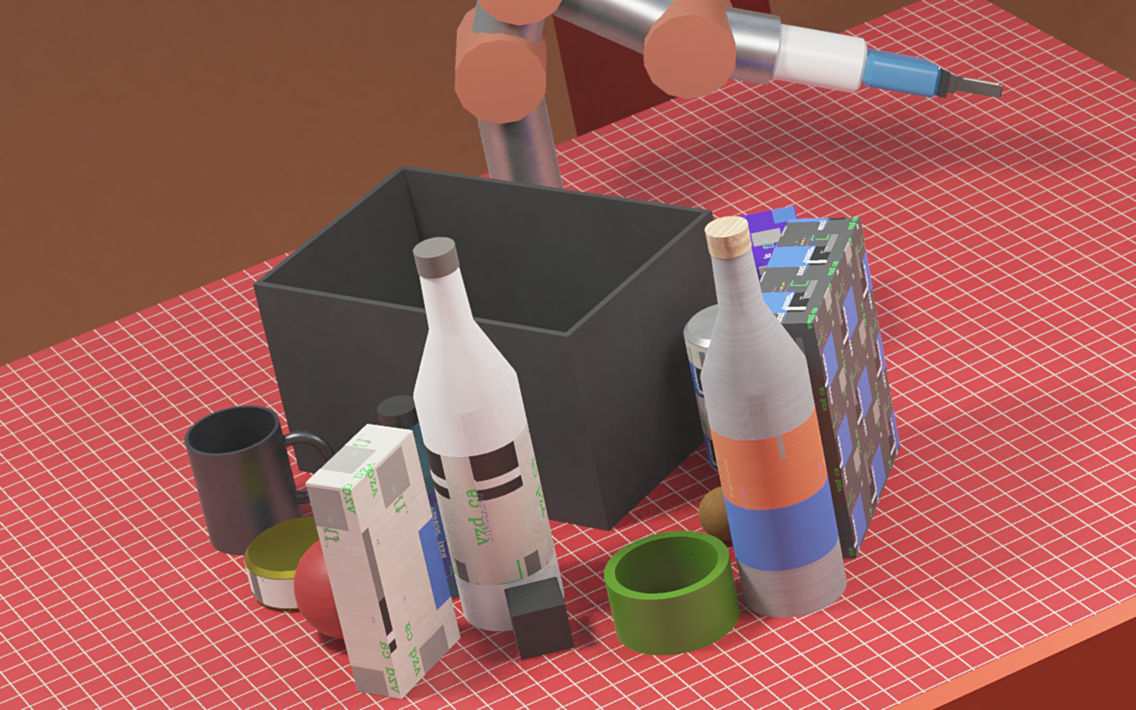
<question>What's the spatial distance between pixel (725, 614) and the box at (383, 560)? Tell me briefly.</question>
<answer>Looks like 0.25 m.</answer>
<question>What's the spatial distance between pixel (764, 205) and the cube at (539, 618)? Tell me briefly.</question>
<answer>Looks like 0.68 m.</answer>
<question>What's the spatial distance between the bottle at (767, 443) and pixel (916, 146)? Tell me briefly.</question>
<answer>Looks like 0.74 m.</answer>
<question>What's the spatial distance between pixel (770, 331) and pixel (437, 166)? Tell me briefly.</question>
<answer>Looks like 2.56 m.</answer>
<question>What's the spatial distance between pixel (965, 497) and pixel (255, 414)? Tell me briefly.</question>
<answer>Looks like 0.56 m.</answer>
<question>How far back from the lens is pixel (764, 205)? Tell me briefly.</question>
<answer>Its depth is about 3.85 m.</answer>
